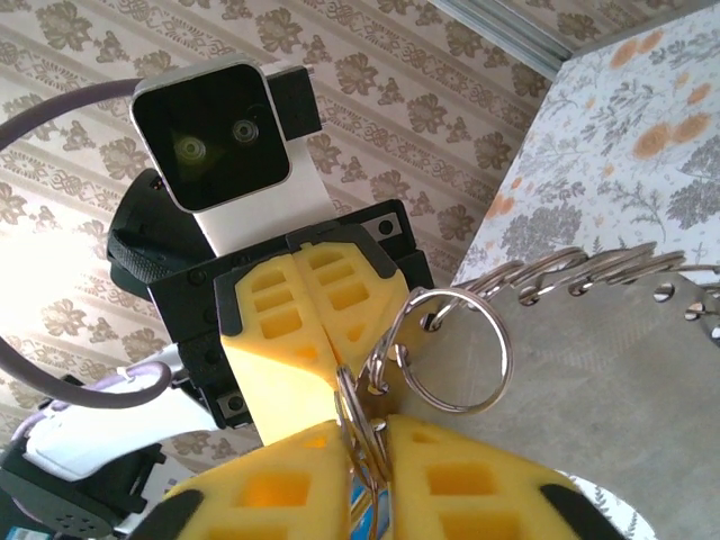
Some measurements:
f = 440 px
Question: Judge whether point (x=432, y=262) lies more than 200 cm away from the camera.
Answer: No

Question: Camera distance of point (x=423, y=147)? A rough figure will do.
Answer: Approx. 76 cm

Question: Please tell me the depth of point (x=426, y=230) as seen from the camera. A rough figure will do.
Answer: Approx. 79 cm

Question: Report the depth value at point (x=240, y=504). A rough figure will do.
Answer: Approx. 6 cm

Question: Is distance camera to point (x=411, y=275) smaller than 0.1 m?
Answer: No

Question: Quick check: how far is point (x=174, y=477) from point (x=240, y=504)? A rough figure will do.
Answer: Approx. 46 cm

